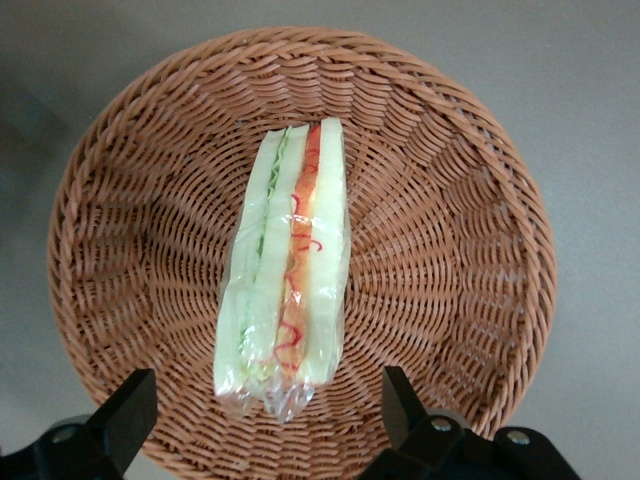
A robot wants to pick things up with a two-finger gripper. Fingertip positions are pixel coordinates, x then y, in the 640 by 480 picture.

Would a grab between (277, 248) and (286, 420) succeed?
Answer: No

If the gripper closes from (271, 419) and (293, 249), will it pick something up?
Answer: No

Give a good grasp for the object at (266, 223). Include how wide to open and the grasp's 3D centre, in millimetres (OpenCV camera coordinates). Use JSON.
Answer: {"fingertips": [[195, 313], [360, 361]], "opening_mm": 78, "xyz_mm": [-21, 42, 175]}

